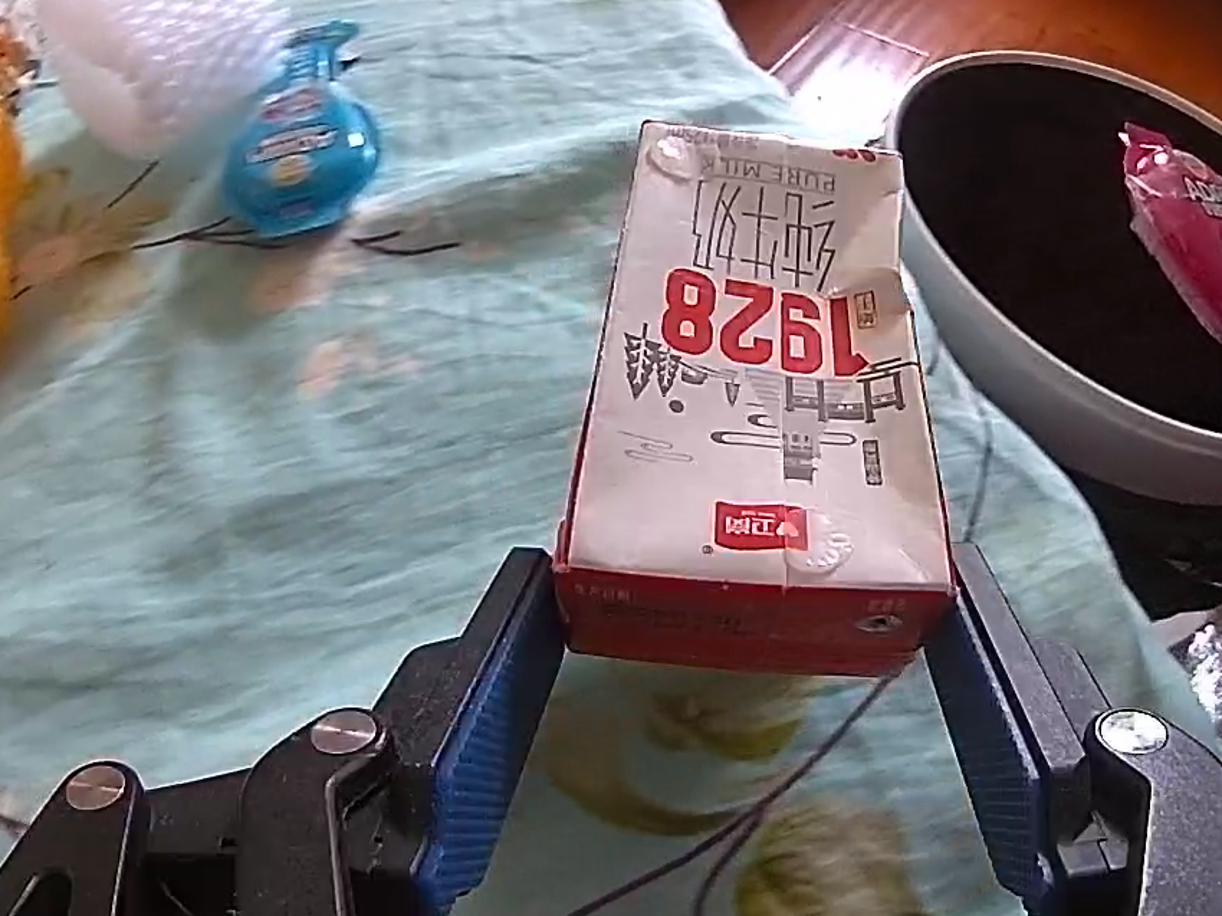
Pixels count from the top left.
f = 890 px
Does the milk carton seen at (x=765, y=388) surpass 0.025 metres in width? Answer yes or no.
yes
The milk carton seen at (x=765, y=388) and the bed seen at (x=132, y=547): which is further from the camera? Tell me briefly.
Farther: the bed
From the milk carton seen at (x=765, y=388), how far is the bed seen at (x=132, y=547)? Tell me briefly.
Looks like 0.131 metres.
